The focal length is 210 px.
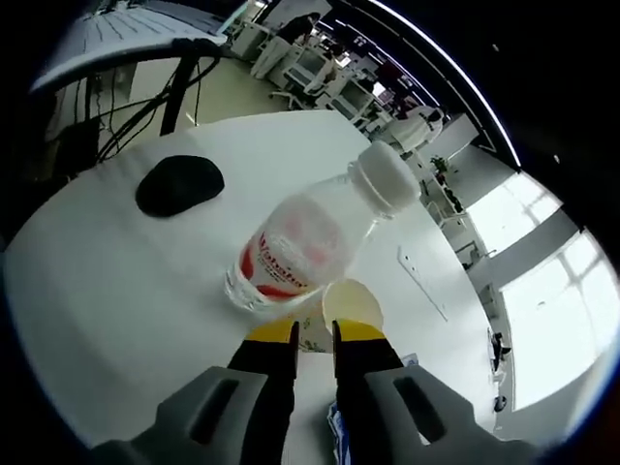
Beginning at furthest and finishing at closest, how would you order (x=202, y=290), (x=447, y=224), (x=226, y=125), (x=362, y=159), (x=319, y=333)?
(x=447, y=224) > (x=226, y=125) > (x=202, y=290) > (x=319, y=333) > (x=362, y=159)

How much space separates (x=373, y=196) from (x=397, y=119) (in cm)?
270.1

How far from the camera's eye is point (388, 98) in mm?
2479

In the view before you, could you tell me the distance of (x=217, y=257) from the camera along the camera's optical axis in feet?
0.611

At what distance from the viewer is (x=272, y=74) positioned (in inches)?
93.15

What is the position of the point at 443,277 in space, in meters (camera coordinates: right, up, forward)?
(0.444, -0.164, 0.605)

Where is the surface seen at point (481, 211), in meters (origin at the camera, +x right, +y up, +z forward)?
(3.426, 0.397, 3.198)

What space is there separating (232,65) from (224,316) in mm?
3558

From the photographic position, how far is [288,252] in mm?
100

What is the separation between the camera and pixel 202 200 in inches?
7.64

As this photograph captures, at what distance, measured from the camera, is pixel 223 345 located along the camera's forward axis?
0.145 m

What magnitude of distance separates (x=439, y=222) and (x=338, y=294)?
115.24 inches

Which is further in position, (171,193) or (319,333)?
(171,193)

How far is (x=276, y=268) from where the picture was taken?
0.352ft

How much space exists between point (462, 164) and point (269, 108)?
219.94 inches

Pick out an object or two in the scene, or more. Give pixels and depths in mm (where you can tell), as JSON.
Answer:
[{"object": "white table", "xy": [115, 299]}, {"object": "small paper cup", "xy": [351, 305], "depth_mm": 168}, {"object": "black mouse", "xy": [179, 184], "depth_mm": 166}, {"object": "clear bottle", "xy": [315, 237]}]

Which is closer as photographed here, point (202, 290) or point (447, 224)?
point (202, 290)

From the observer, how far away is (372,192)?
3.10 inches
